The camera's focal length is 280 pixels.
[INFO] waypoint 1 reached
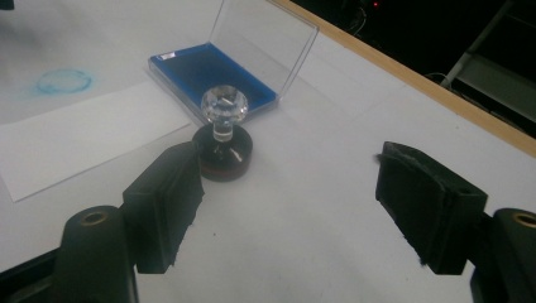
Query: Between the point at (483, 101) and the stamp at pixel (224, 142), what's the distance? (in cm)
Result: 171.1
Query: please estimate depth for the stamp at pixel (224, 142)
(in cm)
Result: 22.6
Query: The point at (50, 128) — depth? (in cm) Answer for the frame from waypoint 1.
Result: 24.4
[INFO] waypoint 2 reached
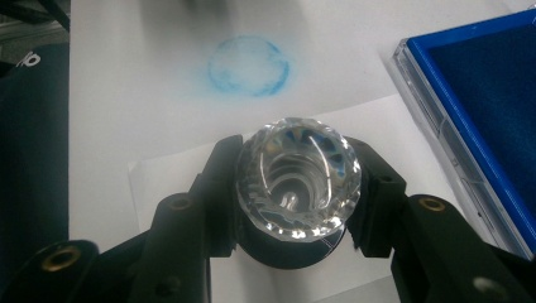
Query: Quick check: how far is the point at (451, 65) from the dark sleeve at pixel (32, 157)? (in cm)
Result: 25.6
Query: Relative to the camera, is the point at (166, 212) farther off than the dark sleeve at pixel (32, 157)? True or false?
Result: False
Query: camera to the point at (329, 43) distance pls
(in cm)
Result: 16.9
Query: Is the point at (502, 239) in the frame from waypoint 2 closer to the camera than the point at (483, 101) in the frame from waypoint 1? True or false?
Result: True
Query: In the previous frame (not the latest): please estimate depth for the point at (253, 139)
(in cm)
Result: 27.9
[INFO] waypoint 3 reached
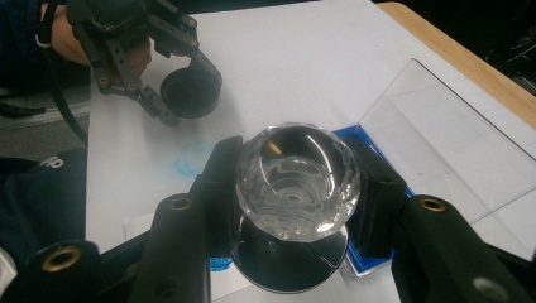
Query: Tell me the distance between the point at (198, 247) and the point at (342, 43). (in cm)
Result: 43.7
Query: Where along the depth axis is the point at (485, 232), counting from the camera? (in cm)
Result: 24.6
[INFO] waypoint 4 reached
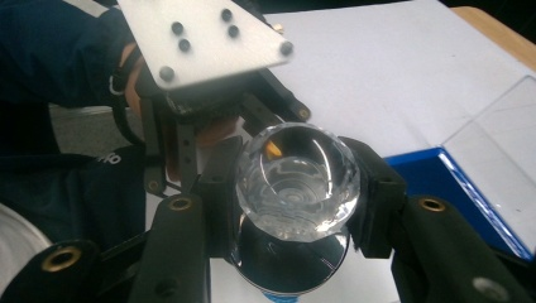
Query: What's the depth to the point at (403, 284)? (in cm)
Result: 6.7
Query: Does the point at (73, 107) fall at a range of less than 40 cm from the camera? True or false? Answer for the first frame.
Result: True
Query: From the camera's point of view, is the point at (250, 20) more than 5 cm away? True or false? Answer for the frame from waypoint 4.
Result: True
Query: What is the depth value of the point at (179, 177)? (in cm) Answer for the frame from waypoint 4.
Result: 16.4
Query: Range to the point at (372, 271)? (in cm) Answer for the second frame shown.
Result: 12.1
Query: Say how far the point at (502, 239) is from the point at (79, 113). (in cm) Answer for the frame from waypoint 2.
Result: 22.0
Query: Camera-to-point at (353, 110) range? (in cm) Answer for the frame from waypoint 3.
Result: 33.6
